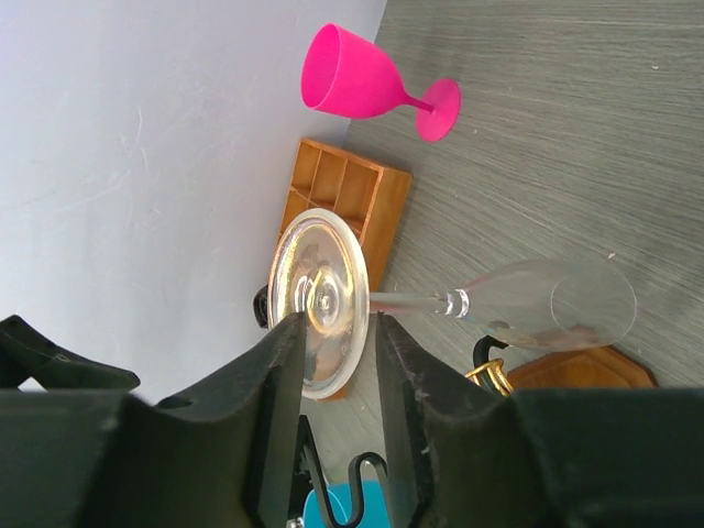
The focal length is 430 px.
**Point (177, 385) and point (223, 487): which of them is farther from the lens?**
point (177, 385)

**Point (265, 382) and point (639, 316): which of them is farther from the lens?**
point (639, 316)

**Point (234, 234) and point (257, 62): which of them is farther from the lens?**
point (234, 234)

**what is distance of point (691, 318) to the camera
Use m.**
0.295 m

**Estimate how far point (223, 487) lies from point (639, 316) in the physical scene. Use m.**
0.356 m

